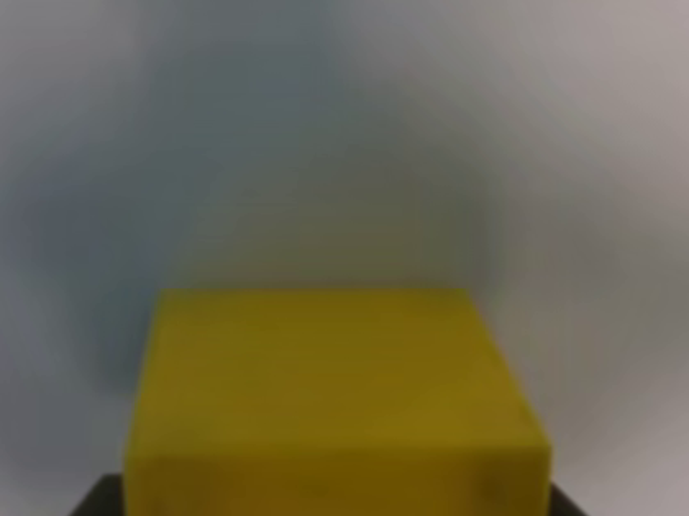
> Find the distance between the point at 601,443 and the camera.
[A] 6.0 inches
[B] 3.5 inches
A
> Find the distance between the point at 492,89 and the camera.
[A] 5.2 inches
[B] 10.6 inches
A
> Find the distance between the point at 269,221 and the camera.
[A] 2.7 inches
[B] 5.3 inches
B
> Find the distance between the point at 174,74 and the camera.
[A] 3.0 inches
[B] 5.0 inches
B
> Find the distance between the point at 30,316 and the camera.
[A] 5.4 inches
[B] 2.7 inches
A
